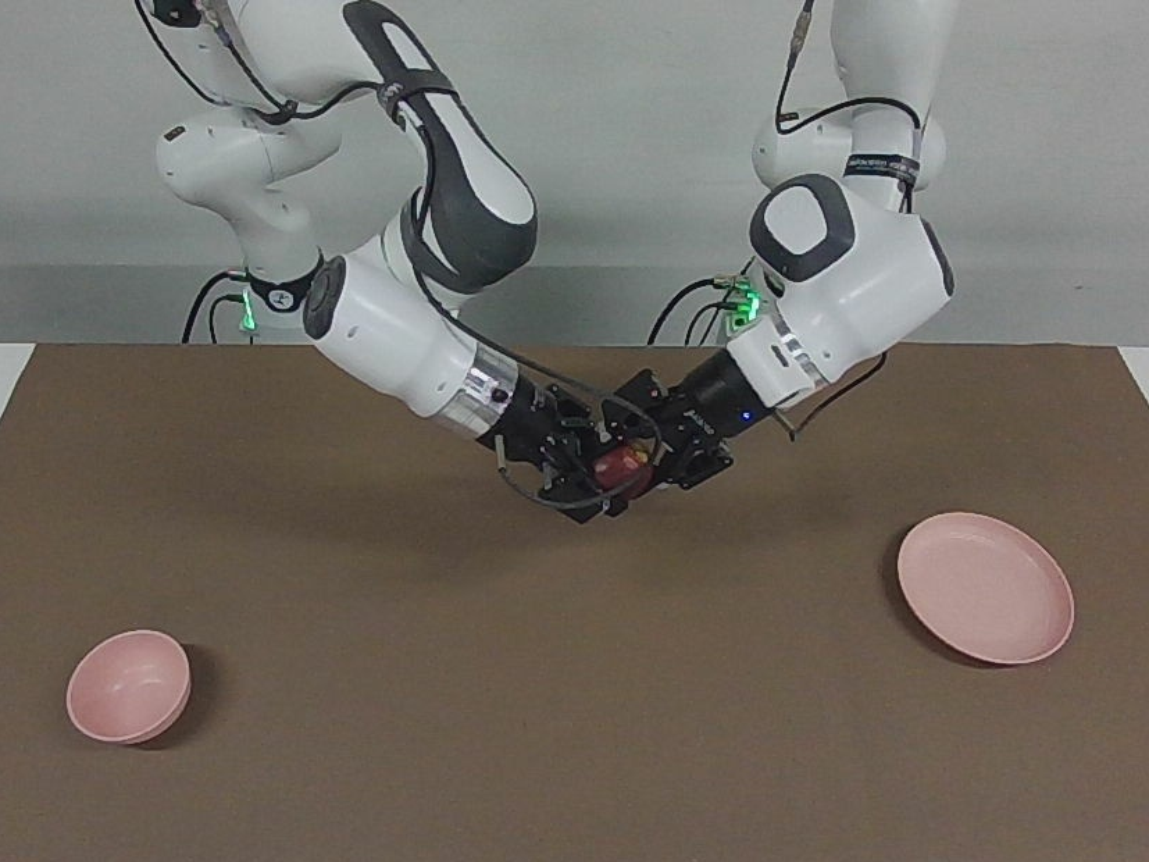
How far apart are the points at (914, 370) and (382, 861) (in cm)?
95.2
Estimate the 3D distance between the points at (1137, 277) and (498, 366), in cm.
195.0
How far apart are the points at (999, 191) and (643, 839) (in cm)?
161.3
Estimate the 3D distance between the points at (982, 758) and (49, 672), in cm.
99.9
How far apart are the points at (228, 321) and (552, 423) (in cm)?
82.4
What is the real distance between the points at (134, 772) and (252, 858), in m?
0.158
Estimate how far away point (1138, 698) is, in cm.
92.9
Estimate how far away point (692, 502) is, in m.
1.077
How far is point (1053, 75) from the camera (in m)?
1.594
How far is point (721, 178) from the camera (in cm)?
175.3
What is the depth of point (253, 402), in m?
1.172
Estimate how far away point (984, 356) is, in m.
1.230
